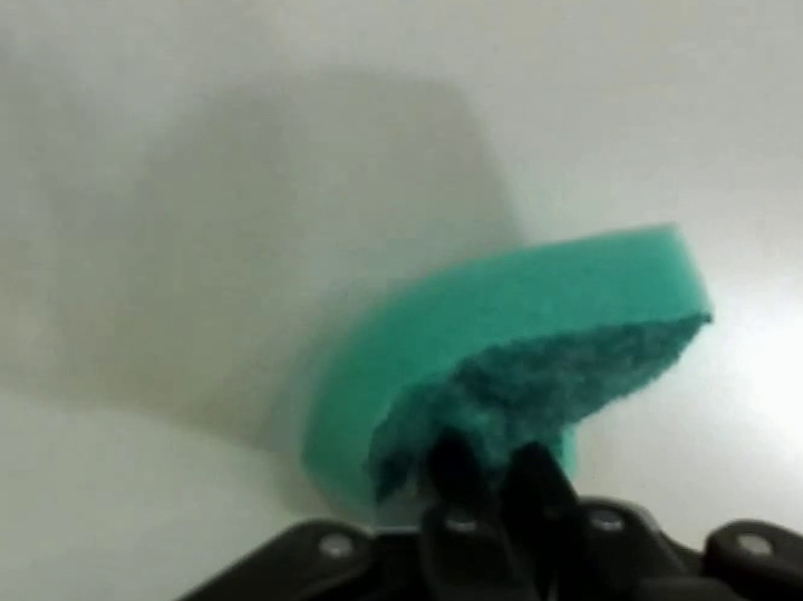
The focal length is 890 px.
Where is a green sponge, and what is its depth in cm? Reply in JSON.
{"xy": [544, 327], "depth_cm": 13.3}
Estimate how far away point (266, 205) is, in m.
0.14
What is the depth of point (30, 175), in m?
0.12
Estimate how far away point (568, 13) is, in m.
0.14
